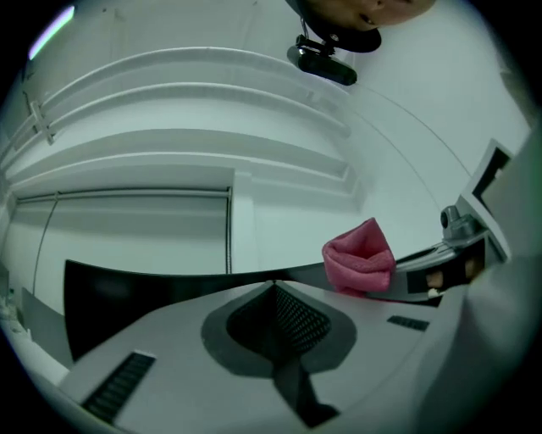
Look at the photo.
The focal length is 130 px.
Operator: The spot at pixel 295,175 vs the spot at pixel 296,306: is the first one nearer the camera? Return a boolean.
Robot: False
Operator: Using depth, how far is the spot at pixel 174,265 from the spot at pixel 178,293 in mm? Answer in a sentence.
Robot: Measured in 3D, the distance from the spot at pixel 174,265 to the spot at pixel 178,293 is 576 mm.
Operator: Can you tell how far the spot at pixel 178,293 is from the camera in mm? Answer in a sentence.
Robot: The distance from the camera to the spot at pixel 178,293 is 112 mm.
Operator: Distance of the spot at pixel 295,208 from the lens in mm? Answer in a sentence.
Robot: The range from the camera to the spot at pixel 295,208 is 730 mm.
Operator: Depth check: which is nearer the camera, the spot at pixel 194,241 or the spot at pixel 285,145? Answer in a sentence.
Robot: Between the spot at pixel 194,241 and the spot at pixel 285,145, the one that comes first in depth is the spot at pixel 194,241.
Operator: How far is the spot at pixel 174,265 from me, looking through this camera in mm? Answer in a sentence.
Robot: The photo places the spot at pixel 174,265 at a depth of 517 mm.
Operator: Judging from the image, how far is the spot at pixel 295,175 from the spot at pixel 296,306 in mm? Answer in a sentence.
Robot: Measured point to point, the spot at pixel 295,175 and the spot at pixel 296,306 are 882 mm apart.
